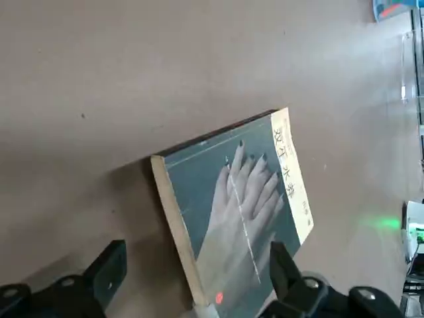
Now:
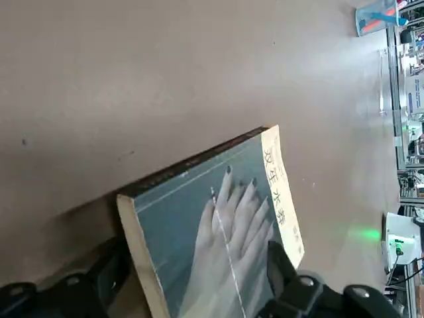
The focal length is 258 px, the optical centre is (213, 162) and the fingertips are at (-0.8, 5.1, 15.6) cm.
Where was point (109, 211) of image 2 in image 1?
[144, 171]
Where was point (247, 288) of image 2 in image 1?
[257, 247]
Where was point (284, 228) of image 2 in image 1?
[293, 200]
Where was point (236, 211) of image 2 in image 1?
[248, 179]
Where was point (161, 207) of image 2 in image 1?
[185, 166]
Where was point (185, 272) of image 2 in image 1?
[205, 221]
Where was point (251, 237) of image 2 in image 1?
[262, 203]
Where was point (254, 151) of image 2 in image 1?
[264, 129]
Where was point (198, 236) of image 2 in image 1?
[215, 194]
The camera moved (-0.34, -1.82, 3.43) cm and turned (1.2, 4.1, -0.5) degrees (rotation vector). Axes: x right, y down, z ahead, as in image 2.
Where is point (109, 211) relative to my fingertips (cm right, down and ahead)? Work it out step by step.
Same point in image 1: (144, 171)
Lens distortion: small
Without the rotation = (144, 171) rotated by (-1.2, -4.1, 0.5) degrees = (124, 176)
Shift in y = 176 - 211 = -35 px
Pixels from centre = 176 - 162 = 14 px
Depth = (focal length · move down - pixels from centre · move ahead) / shift = (258 · (-1.82) - 14 · 3.43) / (-35) = (-469.56 - 48.02) / (-35) = -517.58 / (-35) = 14.8 cm
Right of the camera = (x - centre x) · depth / focal length = (109 - 213) · 14.8 / 258 = -6.0 cm
Down from the camera = (y - centre y) · depth / focal length = (211 - 162) · 14.8 / 258 = 2.8 cm
Offset = (right, down, depth) - fingertips = (-6.0, 2.8, 14.8) - (-0.8, 5.1, 15.6) = (-5.2, -2.3, -0.8) cm
Between the fingers? no
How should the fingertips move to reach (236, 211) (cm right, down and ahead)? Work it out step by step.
Same point in image 1: (248, 179)
Lens distortion: small
Without the rotation = (248, 179) rotated by (-1.2, -4.1, 0.5) degrees = (229, 185)
Shift in y = 185 - 211 = -26 px
Pixels from centre = 185 - 162 = 23 px
Depth = (focal length · move down - pixels from centre · move ahead) / shift = (258 · (-1.82) - 23 · 3.43) / (-26) = (-469.56 - 78.89) / (-26) = -548.45 / (-26) = 21.1 cm
Right of the camera = (x - centre x) · depth / focal length = (236 - 213) · 21.1 / 258 = 1.9 cm
Down from the camera = (y - centre y) · depth / focal length = (211 - 162) · 21.1 / 258 = 4.0 cm
Offset = (right, down, depth) - fingertips = (1.9, 4.0, 21.1) - (-0.8, 5.1, 15.6) = (2.7, -1.1, 5.5) cm
Between the fingers? no
